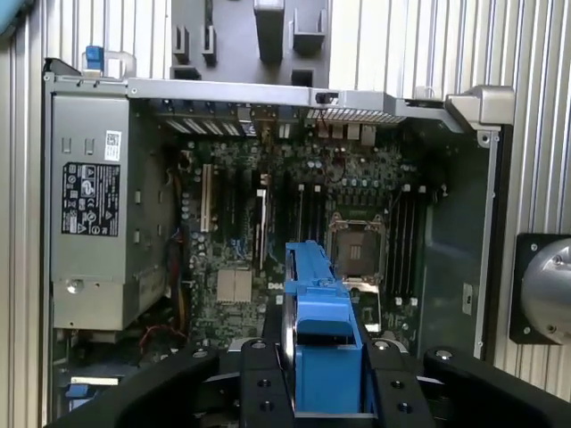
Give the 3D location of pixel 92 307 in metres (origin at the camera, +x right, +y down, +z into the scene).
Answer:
(-0.174, 0.080, 0.314)

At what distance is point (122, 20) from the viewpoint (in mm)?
461

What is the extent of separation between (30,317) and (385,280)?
485 mm

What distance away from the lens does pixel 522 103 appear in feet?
1.586

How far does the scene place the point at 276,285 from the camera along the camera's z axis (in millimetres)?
463

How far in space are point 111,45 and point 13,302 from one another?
1.227ft

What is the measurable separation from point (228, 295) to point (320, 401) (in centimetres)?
35.6

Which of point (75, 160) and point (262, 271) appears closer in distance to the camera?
point (75, 160)

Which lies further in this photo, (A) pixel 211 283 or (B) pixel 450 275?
(A) pixel 211 283

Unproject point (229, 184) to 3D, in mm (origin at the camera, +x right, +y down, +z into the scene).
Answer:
(-72, -44, 452)

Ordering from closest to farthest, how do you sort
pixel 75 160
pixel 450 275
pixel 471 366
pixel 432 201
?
pixel 471 366, pixel 75 160, pixel 450 275, pixel 432 201

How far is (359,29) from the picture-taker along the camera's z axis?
1.542 feet

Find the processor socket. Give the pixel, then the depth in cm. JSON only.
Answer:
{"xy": [356, 254], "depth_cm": 45.9}

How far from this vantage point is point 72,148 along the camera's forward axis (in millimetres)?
305

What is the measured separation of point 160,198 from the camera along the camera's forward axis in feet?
1.295

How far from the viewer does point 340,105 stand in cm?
30.5

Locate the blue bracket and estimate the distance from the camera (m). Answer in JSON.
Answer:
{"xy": [322, 330], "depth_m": 0.114}

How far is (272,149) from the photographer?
441 mm

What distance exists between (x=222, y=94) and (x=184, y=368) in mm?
253
